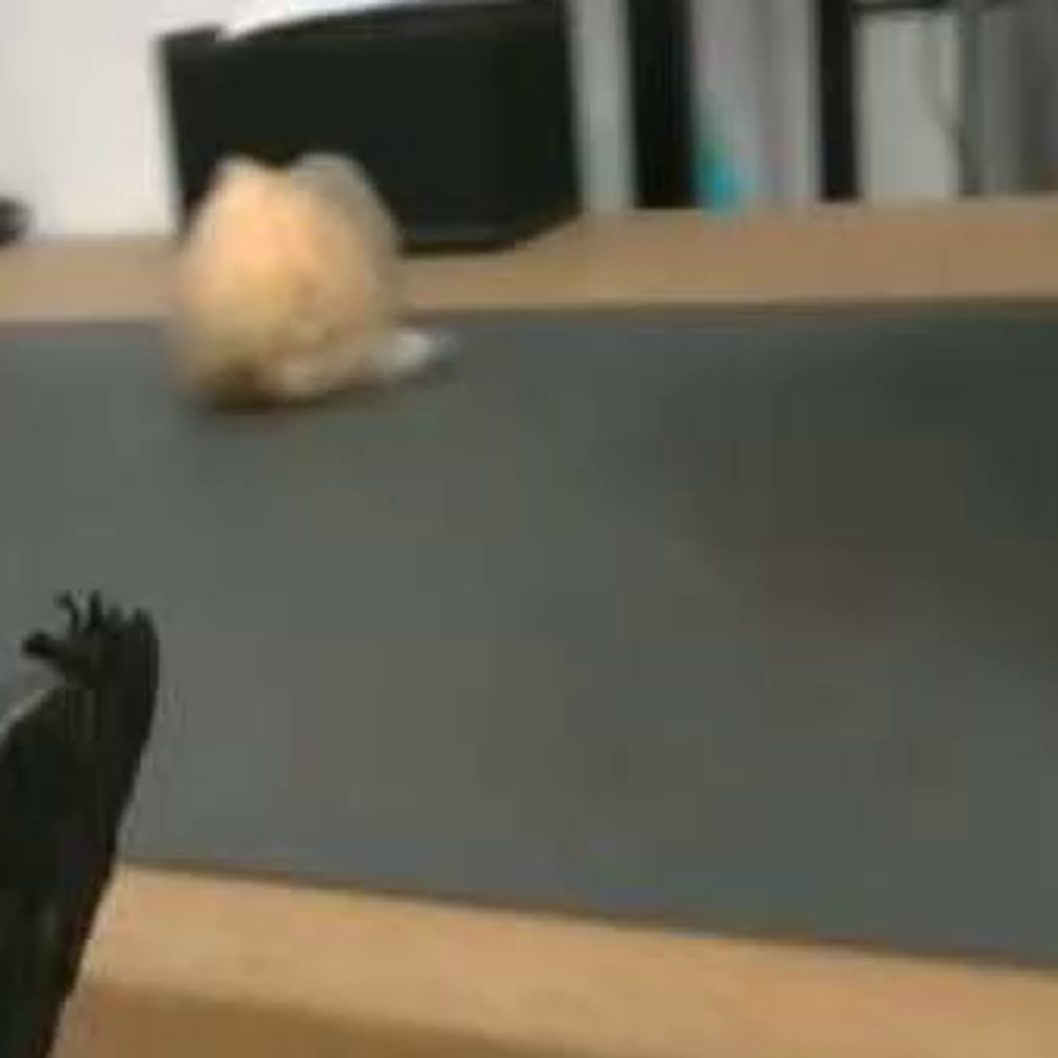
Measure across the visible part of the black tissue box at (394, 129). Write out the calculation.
True size ≈ 21.5 cm
Edges: (174, 145), (573, 116)
Apparent size = √((573 - 174)² + (145 - 116)²) = 400 px
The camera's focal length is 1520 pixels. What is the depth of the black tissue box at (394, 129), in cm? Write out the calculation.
Depth = focal length · true size / apparent size = 1520 · 21.5 / 400 = 81.7 cm
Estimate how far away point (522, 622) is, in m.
0.332
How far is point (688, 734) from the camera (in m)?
0.275
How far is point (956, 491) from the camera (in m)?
0.374
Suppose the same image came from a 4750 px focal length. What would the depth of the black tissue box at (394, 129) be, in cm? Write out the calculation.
Depth = focal length · true size / apparent size = 4750 · 21.5 / 400 = 255.3 cm
